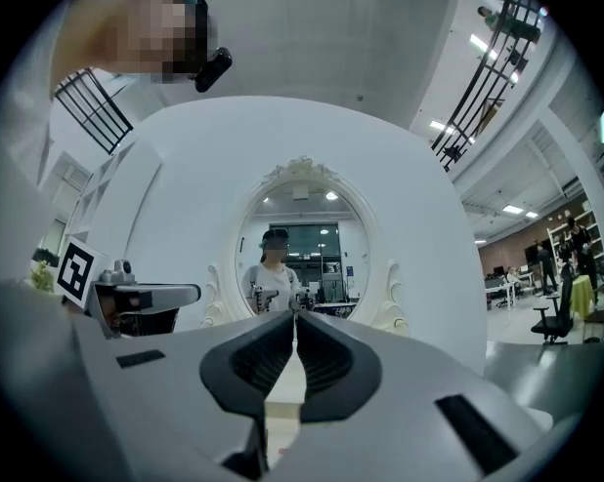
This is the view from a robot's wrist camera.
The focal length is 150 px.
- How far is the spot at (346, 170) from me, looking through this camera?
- It's about 55.9 cm away.
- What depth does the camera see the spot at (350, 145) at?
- The depth is 62.6 cm.
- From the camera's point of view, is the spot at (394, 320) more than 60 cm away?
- No
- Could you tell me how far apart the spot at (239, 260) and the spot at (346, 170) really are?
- Just about 54.0 cm.
